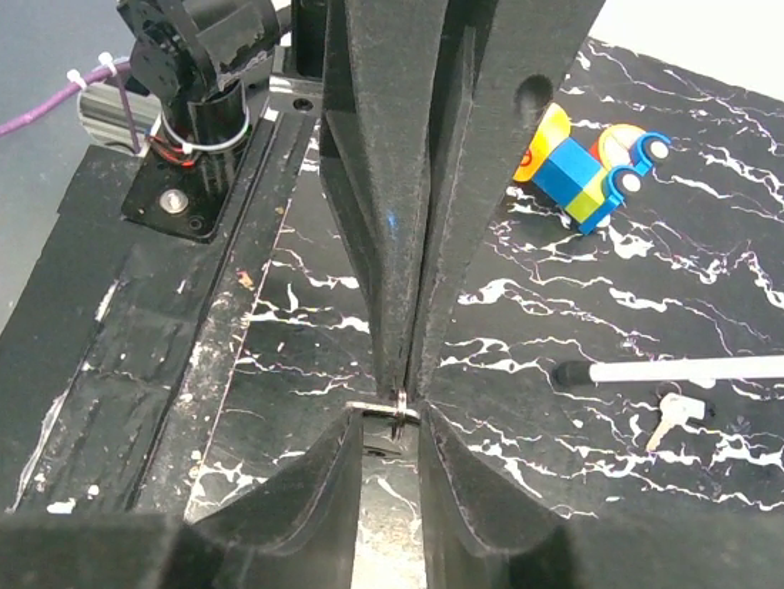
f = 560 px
**Question:** How far does the TCP still need to travel forward to reach the level of the white stand leg at x=694, y=372?
**Answer:** 5.5 in.

**Question:** Compute the lateral displacement of the white stand leg at x=694, y=372 from the center of the fingertips.
**Answer:** Right: 7.7 in.

